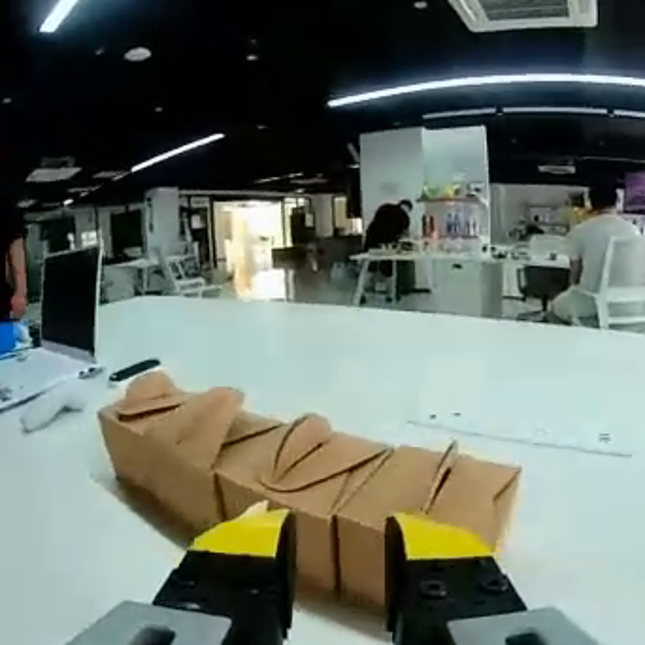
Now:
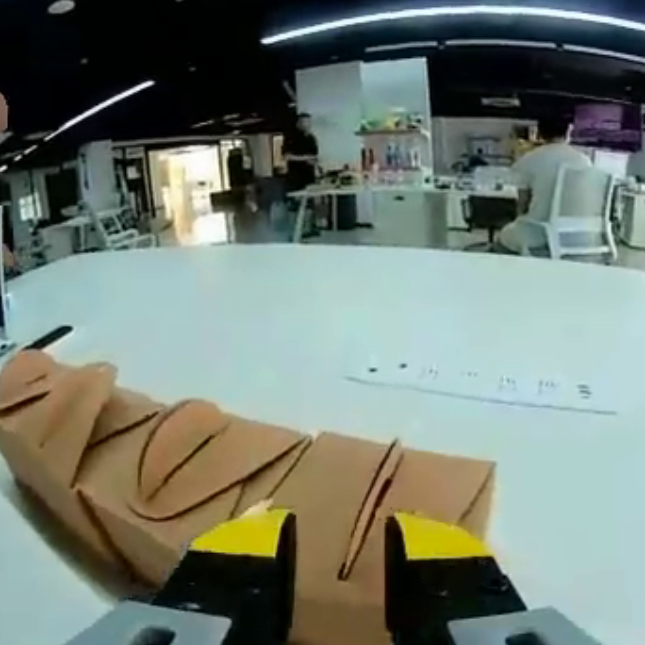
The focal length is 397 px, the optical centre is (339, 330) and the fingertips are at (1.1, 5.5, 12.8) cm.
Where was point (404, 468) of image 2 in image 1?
[459, 466]
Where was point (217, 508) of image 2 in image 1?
[330, 485]
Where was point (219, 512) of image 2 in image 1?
[330, 490]
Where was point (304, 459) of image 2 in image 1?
[389, 460]
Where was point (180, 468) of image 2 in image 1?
[301, 460]
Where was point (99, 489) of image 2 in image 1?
[234, 472]
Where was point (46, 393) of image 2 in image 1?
[174, 406]
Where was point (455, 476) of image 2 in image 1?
[489, 476]
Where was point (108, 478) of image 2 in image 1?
[242, 465]
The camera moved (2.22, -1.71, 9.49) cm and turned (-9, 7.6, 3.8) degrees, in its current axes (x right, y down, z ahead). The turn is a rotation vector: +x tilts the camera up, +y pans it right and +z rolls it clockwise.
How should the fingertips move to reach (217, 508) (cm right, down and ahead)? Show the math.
Match in image 1: (330, 485)
Lens distortion: too large to triangulate
Depth by eye ~ 16.0 cm
Right of the camera ~ -5.5 cm
Down from the camera ~ 8.0 cm
From the fingertips = (right, down, depth) - fingertips = (-5.5, 8.0, 16.0) - (1.1, 5.5, 12.8) = (-6.6, 2.5, 3.2) cm
Between the fingers? no
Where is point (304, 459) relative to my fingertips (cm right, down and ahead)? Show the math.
Match in image 1: (389, 460)
Lens distortion: small
Without the rotation = (389, 460) rotated by (9, -7.6, -3.8) degrees = (341, 391)
Parallax in y = 391 - 459 = -68 px
Pixels from centre = 391 - 330 = 61 px
Depth = (focal length * move down - pixels from centre * move ahead) / parallax = (397 * (-1.71) - 61 * 9.49) / (-68) = (-678.87 - 578.89) / (-68) = -1257.76 / (-68) = 18.5 cm
Right of the camera ~ -1.7 cm
Down from the camera ~ 6.3 cm
From the fingertips = (right, down, depth) - fingertips = (-1.7, 6.3, 18.5) - (1.1, 5.5, 12.8) = (-2.8, 0.8, 5.7) cm
Between the fingers? no
